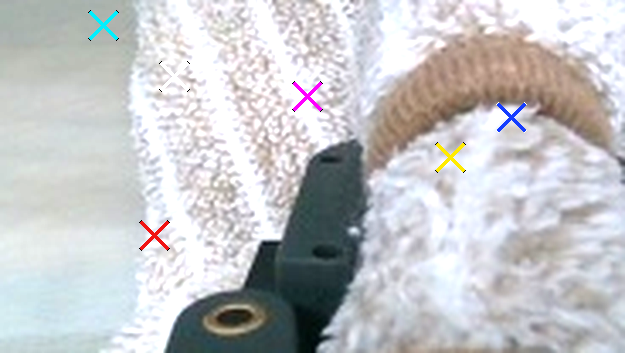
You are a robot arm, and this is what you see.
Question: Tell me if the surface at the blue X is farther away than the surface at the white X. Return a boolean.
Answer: False

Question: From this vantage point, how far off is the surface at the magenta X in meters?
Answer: 0.116 m

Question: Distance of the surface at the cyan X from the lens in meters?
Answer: 0.172 m

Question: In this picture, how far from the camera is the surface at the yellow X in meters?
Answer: 0.080 m

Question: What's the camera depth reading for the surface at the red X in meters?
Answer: 0.113 m

